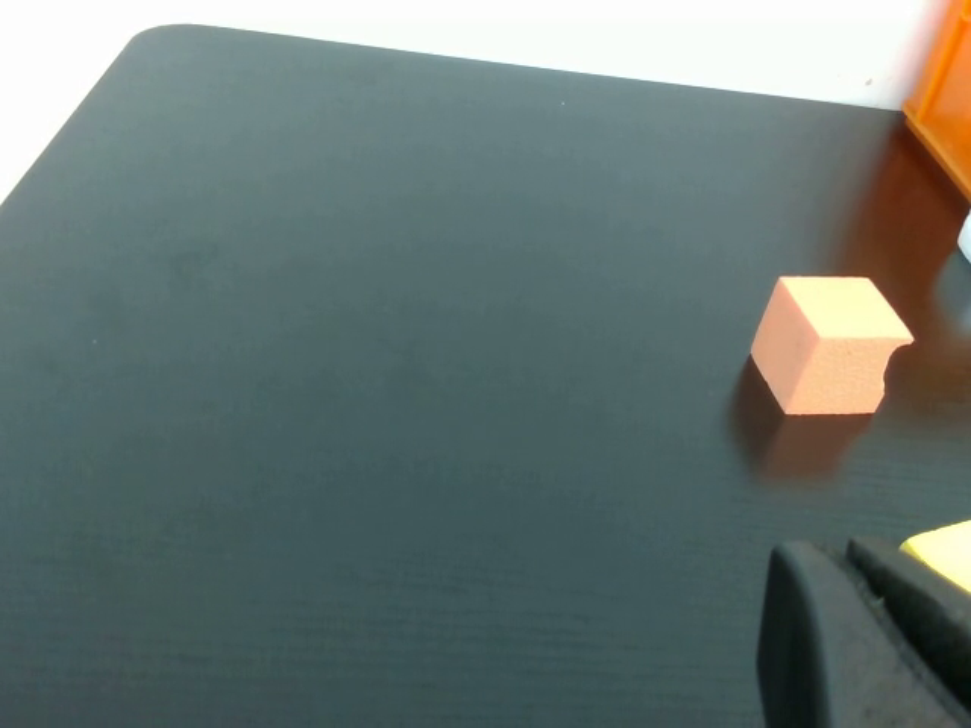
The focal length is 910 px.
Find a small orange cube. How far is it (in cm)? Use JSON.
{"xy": [830, 332], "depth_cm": 32.5}
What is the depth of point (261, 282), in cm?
37.4
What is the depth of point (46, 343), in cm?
33.1
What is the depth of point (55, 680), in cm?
23.5
